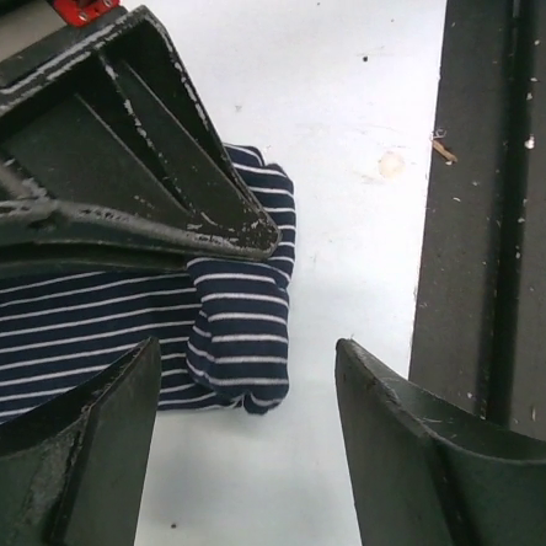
Question: How far am I from the cloth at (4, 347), measured at the fingertips, in inches?
Answer: About 4.5 inches.

